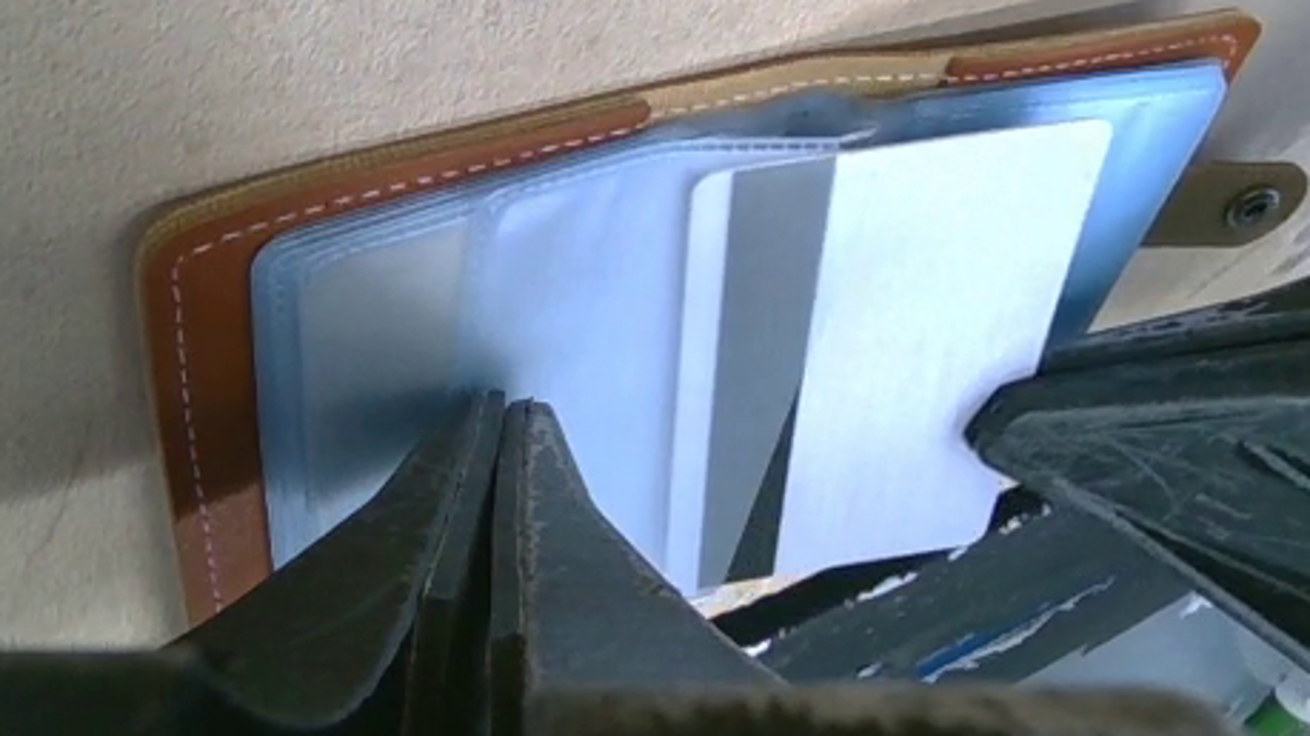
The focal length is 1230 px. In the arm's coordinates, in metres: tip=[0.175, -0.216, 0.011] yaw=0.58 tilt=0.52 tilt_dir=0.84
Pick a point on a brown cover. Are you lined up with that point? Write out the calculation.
Brown cover: pixel (212, 229)
Where the gripper would land: (462, 367)
Gap right in the image ≈ -0.027 m
Gap up in the image ≈ 0.037 m
Image right, in the arm's axes = (cos(yaw), sin(yaw)) = (cos(0.58), sin(0.58)) = (0.836, 0.548)
Image up, in the arm's axes = (-sin(yaw), cos(yaw)) = (-0.548, 0.836)
Move = gap right × image right + gap up × image up = -0.027 × (0.836, 0.548) + 0.037 × (-0.548, 0.836) = (-0.043, 0.016) m
Goal = tip + move = (0.175, -0.216) + (-0.043, 0.016) = (0.132, -0.200) m
Distance to move = √((-0.043)² + 0.016²) = 0.046 m
Lined up (within 0.02 m)? 0.046 ≥ 0.02, so no
